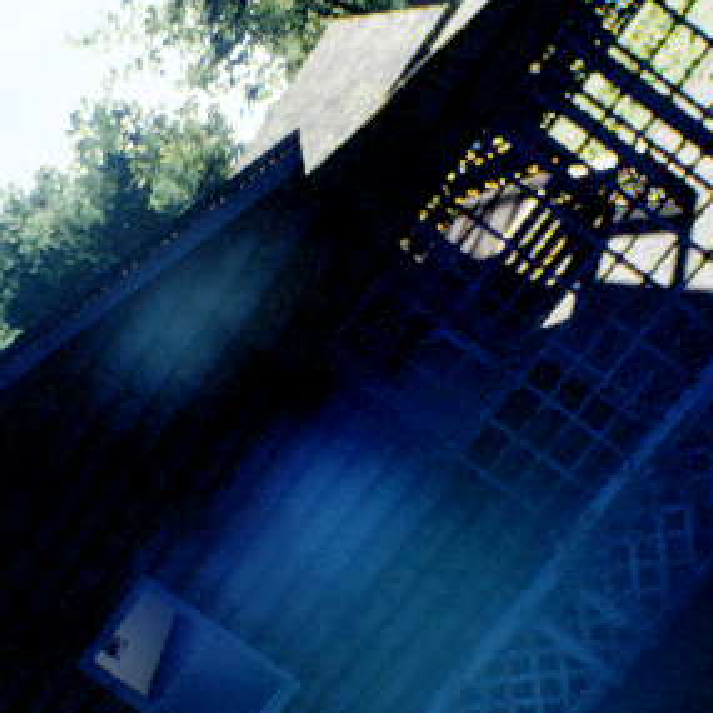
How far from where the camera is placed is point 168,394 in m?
6.02

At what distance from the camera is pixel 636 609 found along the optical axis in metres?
6.55

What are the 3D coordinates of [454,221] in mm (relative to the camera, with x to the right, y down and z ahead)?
(2663, -3888, 24752)

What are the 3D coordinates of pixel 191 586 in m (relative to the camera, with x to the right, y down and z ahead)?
(-1.36, 1.87, 6.21)

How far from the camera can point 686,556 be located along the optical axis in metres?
6.53

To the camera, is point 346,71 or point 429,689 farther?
point 346,71

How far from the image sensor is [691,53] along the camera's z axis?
17758 mm

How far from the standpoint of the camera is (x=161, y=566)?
243 inches

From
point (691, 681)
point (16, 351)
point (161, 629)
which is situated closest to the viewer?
point (16, 351)

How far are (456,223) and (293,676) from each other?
18.9m

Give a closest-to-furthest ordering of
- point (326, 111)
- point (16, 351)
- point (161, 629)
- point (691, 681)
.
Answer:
point (16, 351)
point (691, 681)
point (326, 111)
point (161, 629)

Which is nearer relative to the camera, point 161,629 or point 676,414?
point 676,414

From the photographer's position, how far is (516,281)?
17955mm

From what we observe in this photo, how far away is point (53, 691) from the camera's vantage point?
624 cm

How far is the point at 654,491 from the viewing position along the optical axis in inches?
254

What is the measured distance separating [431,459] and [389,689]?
193 centimetres

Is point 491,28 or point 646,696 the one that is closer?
point 491,28

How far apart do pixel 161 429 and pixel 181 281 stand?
3.77ft

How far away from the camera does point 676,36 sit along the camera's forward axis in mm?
19922

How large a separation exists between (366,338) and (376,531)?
10.1 m

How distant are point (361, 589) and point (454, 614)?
0.75 m

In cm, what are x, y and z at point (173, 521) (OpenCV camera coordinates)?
(-148, 133, 614)

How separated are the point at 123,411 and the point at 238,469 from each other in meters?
1.00
